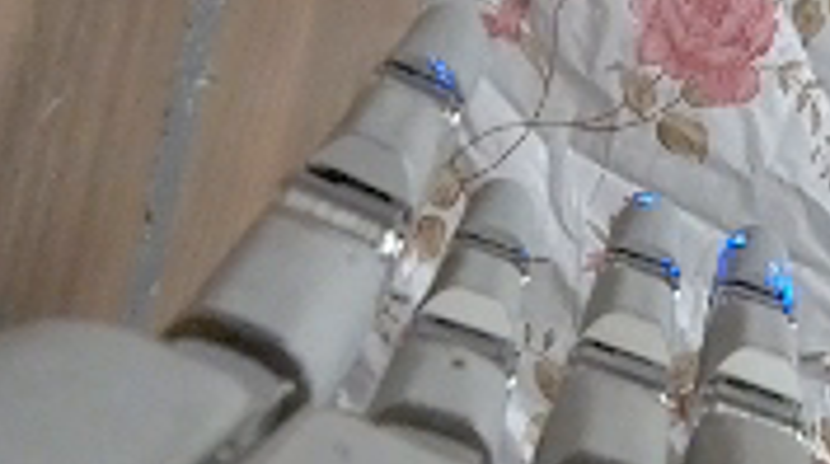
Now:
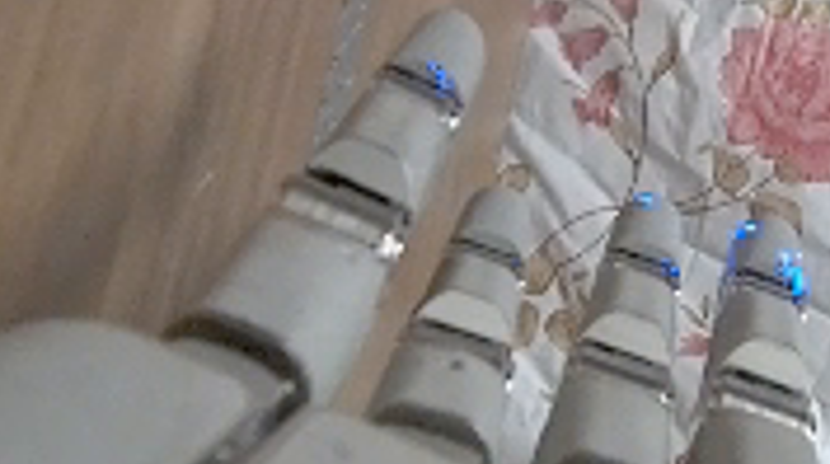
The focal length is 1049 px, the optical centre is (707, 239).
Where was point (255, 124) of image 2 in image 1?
[108, 49]
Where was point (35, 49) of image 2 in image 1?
out of view
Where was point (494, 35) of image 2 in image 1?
out of view
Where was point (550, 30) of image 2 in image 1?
out of view
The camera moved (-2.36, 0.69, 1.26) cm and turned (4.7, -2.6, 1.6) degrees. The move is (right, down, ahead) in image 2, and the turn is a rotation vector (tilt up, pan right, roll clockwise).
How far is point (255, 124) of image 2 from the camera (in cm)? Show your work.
In image 1: (108, 49)
Lens distortion: small, but non-square pixels can throw off triangulation
Depth: about 21.8 cm
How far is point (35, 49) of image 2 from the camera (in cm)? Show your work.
In image 1: out of view, so can't triangulate
Depth: about 14.2 cm
